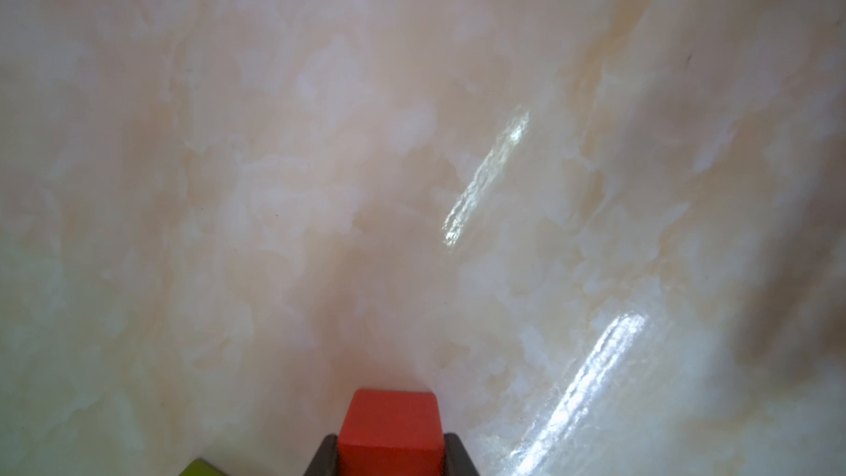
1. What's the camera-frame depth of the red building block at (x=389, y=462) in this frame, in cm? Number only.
8.1
